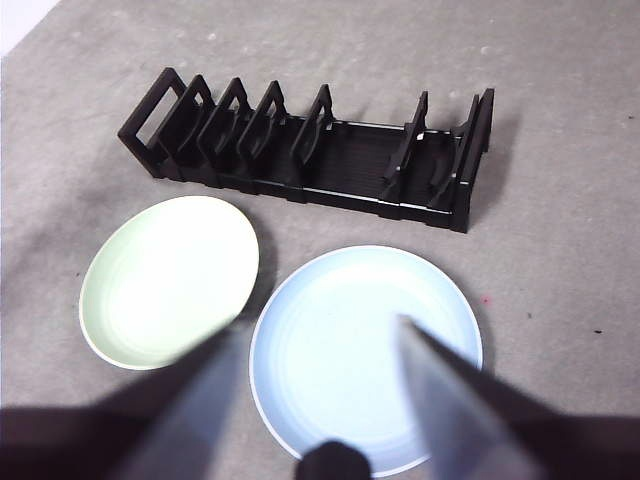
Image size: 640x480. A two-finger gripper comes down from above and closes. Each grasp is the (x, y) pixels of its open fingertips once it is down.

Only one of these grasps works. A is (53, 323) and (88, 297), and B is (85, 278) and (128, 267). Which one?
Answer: B

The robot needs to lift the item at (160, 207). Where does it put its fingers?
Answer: [[77, 345], [113, 319]]

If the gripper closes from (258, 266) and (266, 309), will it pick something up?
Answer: No

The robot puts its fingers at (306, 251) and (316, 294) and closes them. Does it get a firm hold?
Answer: Yes

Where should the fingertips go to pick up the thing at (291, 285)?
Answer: [[335, 244], [359, 275]]

